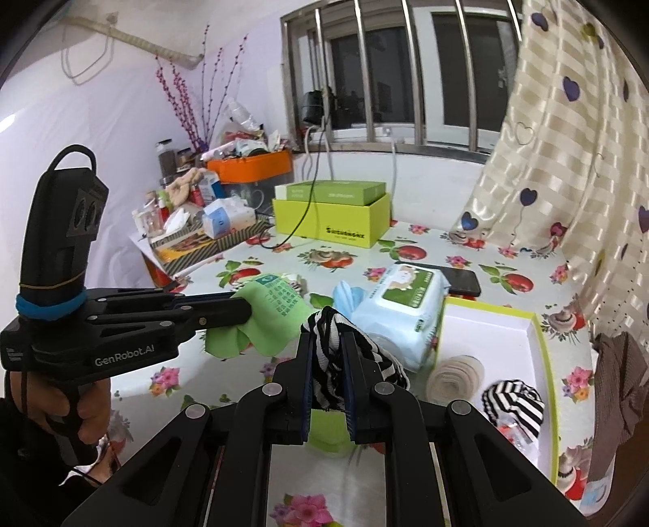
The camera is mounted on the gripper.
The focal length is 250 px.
How much farther from the camera is the tray at pixel (495, 337) than the green cloth at pixel (276, 320) (mm)? No need to be exact.
=> 119 mm
Between the tray at pixel (495, 337) and the green cloth at pixel (276, 320), how far is it (mm)? No need to be exact.
=> 304 mm
From where this photo was taken, how far away is the black-and-white striped sock at pixel (328, 349) (mm)? No need to be exact.
=> 115 mm
How far is the rolled beige sock at pixel (456, 375) from me, looking through this camera (mm)? No need to be exact.
=> 180 mm
Which is at less depth: the surface at (222, 172) or the surface at (347, 406)?
=> the surface at (347, 406)
Distance between the black-and-white striped sock at pixel (328, 349) and the rolled beige sock at pixel (456, 375) please
In mm, please. No need to be exact.
=> 139 mm
Check: the surface at (288, 78) nearer than 300 mm to camera? Answer yes or no.
=> no
